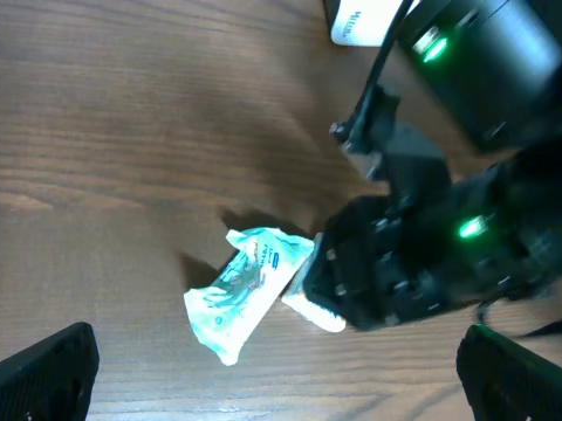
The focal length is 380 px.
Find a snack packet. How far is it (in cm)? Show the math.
Location: (227, 305)
Endpoints: (201, 342), (277, 230)
Size in the image = sqrt((277 - 201)^2 + (342 - 230)^2) = 135 px
True size ≈ 10.7 cm
Depth = focal length * true size / size in the image = 380 * 10.7 / 135 = 30.1 cm
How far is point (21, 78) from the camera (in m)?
0.34
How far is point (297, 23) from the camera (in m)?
0.43
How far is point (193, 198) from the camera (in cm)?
35.0
